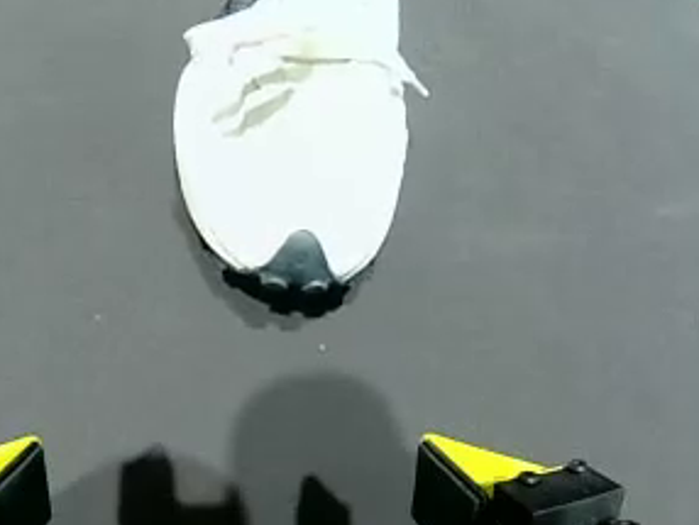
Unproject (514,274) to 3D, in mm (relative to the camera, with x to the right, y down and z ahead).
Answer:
(86, 6, 260)

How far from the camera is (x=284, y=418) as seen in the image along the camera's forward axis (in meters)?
0.207

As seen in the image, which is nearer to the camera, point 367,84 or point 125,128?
point 367,84

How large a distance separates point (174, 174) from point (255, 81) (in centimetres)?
6.9

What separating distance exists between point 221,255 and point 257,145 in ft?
0.153

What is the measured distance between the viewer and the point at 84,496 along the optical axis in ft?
0.570

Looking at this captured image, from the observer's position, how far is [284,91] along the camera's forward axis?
8.04 inches

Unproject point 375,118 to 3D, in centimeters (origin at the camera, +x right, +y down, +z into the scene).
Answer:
(1.2, -5.9, 20.9)

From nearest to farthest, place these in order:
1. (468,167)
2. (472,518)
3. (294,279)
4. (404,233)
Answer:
(472,518), (294,279), (404,233), (468,167)

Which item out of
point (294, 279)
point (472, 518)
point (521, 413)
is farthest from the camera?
point (521, 413)

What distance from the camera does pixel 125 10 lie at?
0.281 m

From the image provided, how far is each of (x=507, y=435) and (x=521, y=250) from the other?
0.316 ft

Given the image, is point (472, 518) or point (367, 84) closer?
point (472, 518)

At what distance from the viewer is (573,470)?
8.3 centimetres

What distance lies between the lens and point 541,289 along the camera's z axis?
26.0 centimetres

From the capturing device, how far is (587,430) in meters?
0.235

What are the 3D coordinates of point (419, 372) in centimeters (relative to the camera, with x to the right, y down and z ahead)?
(3.2, 4.8, 22.8)

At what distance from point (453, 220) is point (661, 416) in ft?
0.548

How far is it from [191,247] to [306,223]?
0.061m

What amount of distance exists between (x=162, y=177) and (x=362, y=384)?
0.137 meters

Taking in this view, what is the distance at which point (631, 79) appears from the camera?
365 mm

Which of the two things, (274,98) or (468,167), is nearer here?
(274,98)

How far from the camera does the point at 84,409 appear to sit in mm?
188
